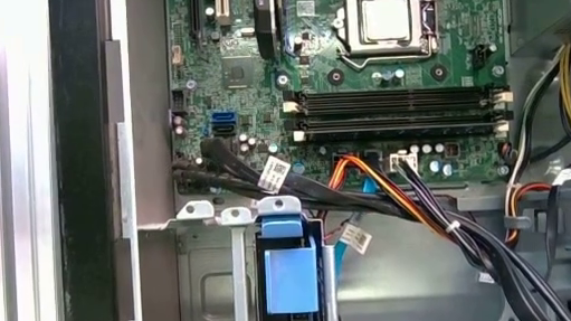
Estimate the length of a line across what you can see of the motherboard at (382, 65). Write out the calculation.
Actual size ≈ 24.5 cm
Endpoints: (170, 65), (505, 65)
Apparent size = 505 - 170 = 335 px
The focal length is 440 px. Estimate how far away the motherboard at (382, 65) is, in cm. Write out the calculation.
Depth = focal length · actual size / apparent size = 440 · 24.5 / 335 = 32.2 cm
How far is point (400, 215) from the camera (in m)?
0.271
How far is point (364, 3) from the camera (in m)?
0.318
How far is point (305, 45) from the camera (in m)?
0.321
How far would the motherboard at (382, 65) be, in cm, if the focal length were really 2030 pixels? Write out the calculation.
Depth = focal length · actual size / apparent size = 2030 · 24.5 / 335 = 148.5 cm
